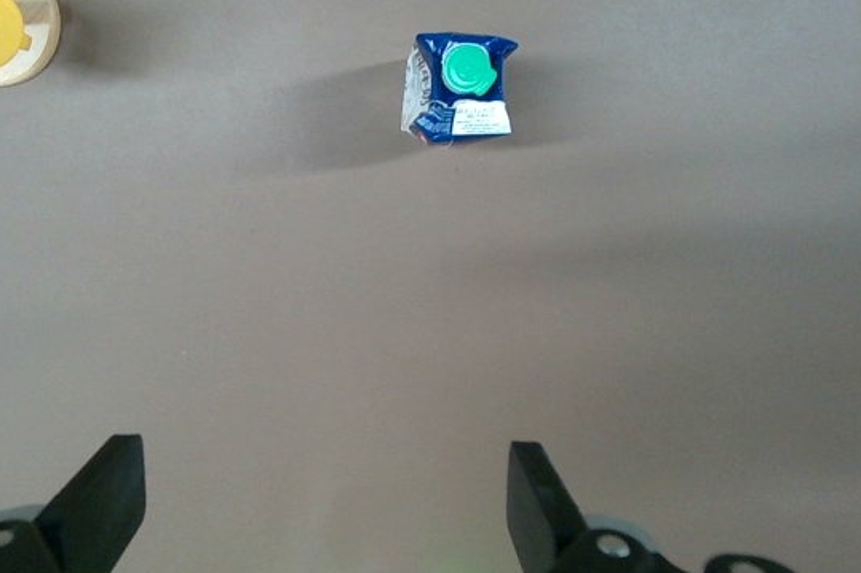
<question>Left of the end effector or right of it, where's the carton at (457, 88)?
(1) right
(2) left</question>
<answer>1</answer>
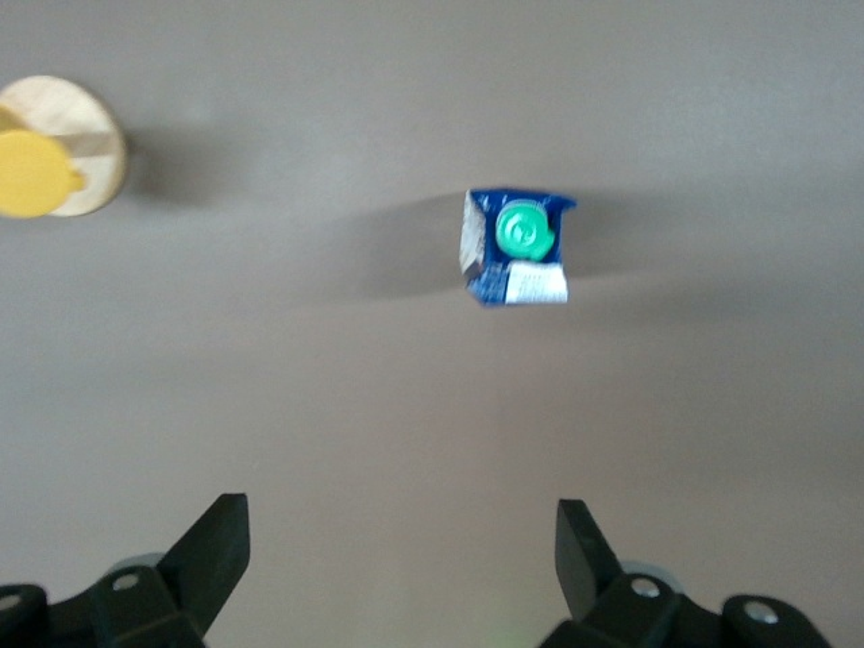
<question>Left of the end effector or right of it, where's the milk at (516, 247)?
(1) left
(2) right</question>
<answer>2</answer>
